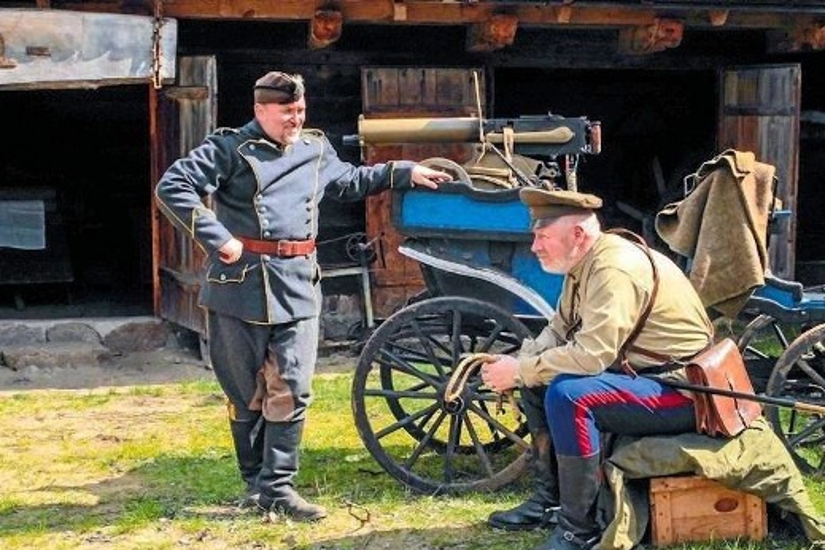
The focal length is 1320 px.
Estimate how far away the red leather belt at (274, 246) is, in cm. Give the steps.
Edges: (243, 247), (315, 248)
True span ~ 29.8 cm
Span in the image = sqrt((315 - 243)**2 + (248 - 247)**2) = 72 px
Distance from the camera = focal length * true span / span in the image = 1320 * 29.8 / 72 = 546.3 cm
